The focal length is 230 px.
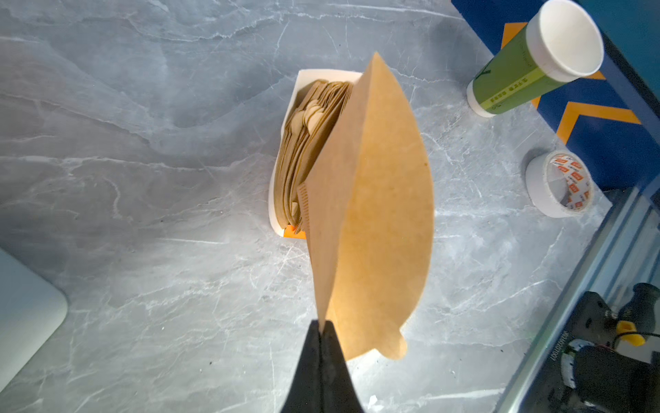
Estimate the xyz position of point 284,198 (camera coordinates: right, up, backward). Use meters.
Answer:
(-0.035, 0.003, -0.214)

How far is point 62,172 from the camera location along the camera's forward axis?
226mm

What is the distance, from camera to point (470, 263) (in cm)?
30.4

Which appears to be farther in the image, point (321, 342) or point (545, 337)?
point (545, 337)

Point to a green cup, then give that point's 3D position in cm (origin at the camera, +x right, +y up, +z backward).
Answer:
(528,61), at (23.4, 14.9, -26.1)

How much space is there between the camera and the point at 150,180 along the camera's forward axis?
0.24 m

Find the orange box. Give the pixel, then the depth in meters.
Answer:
(313, 143), 0.187 meters

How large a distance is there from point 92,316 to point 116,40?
0.890 feet

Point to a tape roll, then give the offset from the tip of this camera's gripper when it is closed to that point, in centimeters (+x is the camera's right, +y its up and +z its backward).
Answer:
(559,184), offset (37.1, 7.7, -26.4)

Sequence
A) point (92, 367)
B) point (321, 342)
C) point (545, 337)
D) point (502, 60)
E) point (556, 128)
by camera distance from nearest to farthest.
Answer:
point (321, 342)
point (92, 367)
point (502, 60)
point (545, 337)
point (556, 128)

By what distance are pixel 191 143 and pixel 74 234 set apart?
5.27 inches

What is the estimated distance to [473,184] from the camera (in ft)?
1.07

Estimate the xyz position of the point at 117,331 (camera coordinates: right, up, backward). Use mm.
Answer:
(-190, -112, -214)

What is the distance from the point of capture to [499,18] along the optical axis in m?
0.40

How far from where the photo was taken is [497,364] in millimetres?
289

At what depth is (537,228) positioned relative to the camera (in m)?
0.34

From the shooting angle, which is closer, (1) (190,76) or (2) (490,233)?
(1) (190,76)

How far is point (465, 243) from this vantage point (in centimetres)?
30.7

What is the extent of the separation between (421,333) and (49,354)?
36.5 centimetres

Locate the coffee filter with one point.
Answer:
(378,199)

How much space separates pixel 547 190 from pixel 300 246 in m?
0.35
